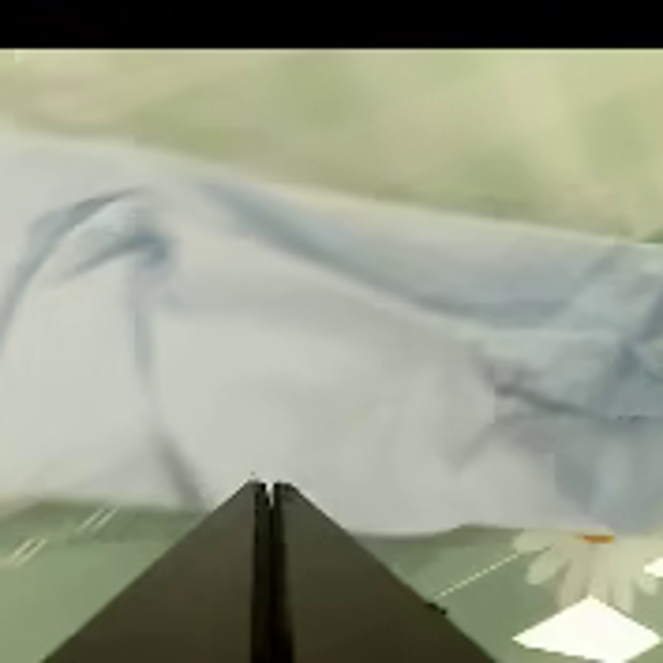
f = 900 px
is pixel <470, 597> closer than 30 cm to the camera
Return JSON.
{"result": false}
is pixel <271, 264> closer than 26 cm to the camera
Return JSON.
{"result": false}
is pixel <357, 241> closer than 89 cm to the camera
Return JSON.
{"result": true}
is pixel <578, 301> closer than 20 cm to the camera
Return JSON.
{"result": false}
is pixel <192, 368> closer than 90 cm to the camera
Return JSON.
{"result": true}
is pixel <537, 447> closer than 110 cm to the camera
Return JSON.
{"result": true}
